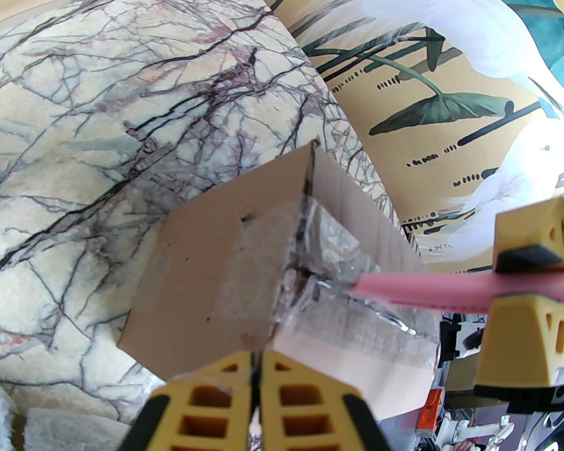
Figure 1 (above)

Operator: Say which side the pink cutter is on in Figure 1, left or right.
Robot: Right
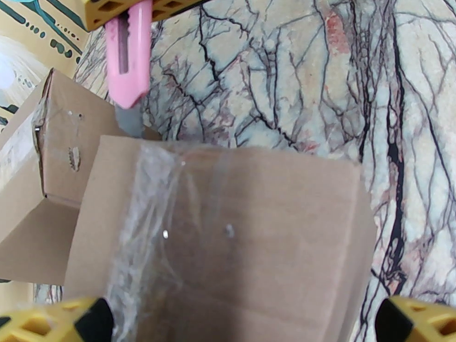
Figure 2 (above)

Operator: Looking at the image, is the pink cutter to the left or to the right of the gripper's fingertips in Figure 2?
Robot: Left
